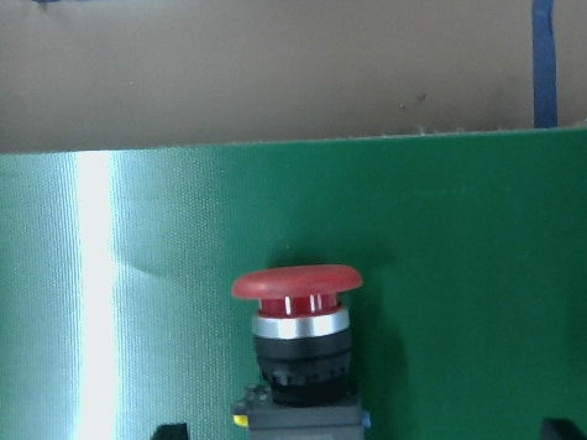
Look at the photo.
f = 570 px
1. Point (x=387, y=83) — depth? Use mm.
265 mm
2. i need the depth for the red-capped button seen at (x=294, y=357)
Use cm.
17.3 cm
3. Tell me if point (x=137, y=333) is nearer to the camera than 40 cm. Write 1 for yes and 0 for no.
1
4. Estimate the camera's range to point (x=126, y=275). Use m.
0.201 m
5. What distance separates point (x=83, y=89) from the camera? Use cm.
28.0 cm
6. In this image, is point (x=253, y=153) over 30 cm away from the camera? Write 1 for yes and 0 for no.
0
